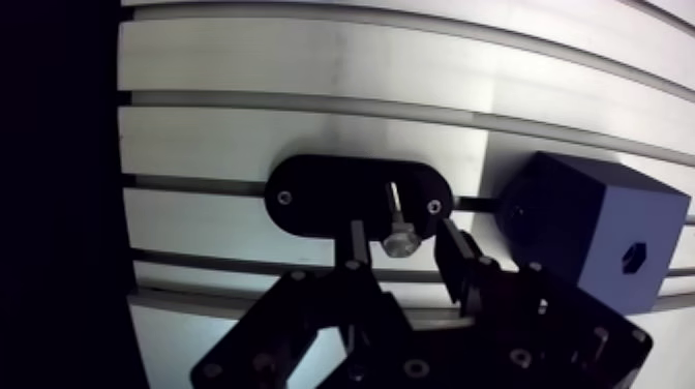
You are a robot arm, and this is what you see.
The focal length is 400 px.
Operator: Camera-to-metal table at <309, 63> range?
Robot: 199 millimeters.
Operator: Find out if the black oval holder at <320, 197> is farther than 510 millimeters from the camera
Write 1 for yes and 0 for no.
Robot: 0
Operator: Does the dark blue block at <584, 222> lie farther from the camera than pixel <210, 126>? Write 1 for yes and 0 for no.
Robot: 0
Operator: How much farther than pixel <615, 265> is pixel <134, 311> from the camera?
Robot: 67 millimeters.
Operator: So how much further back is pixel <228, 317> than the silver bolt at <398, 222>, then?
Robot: 53 millimeters.
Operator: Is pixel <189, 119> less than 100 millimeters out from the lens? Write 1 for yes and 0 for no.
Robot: 0
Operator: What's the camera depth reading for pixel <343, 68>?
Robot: 200 millimeters.
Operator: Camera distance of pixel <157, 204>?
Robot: 222 millimeters.
